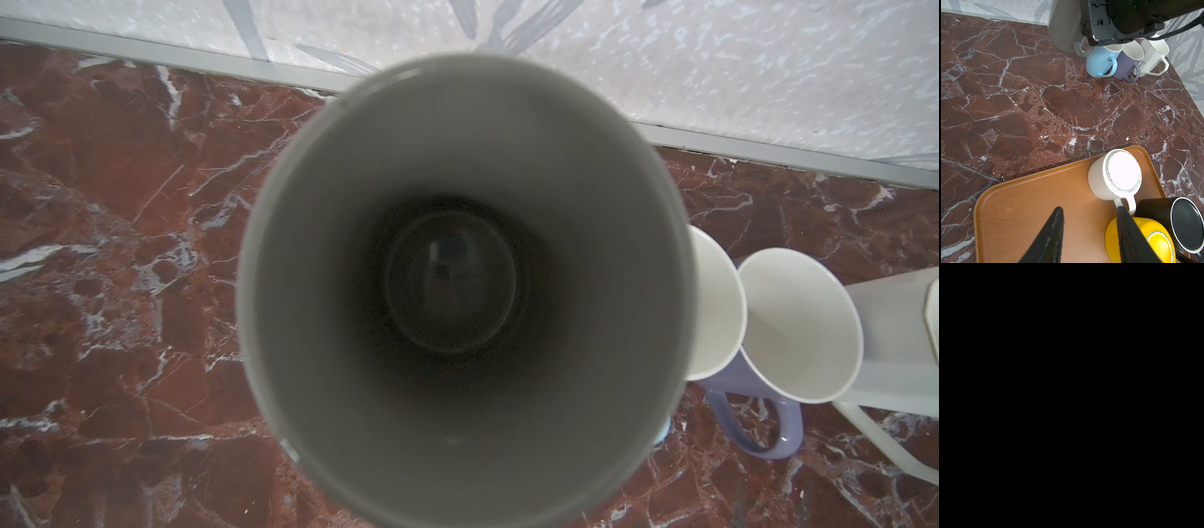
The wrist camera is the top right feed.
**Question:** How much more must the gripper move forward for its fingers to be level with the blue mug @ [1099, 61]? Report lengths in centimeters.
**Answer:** 36.5 centimeters.

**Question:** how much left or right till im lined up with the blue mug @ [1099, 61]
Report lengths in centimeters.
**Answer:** 2.9 centimeters to the right.

